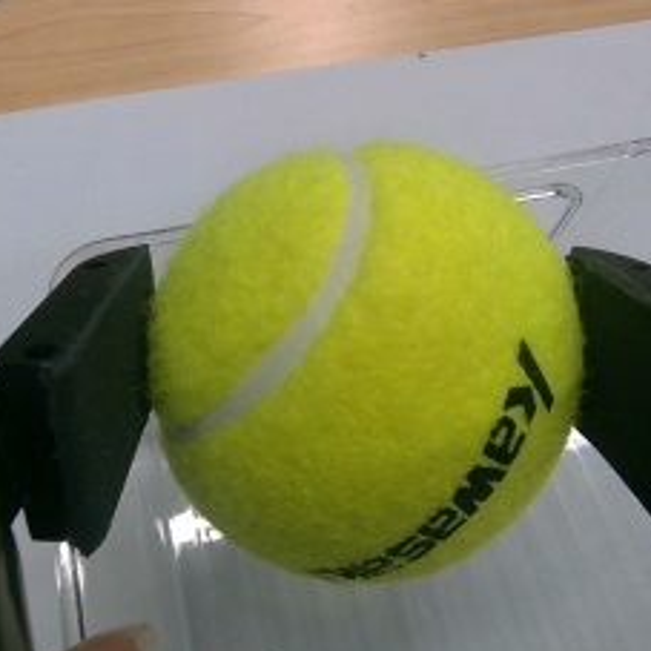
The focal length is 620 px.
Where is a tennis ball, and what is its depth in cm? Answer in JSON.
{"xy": [365, 325], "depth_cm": 7.7}
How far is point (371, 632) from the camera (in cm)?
15.0
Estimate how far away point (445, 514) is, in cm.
8.5
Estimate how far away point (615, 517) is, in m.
0.167
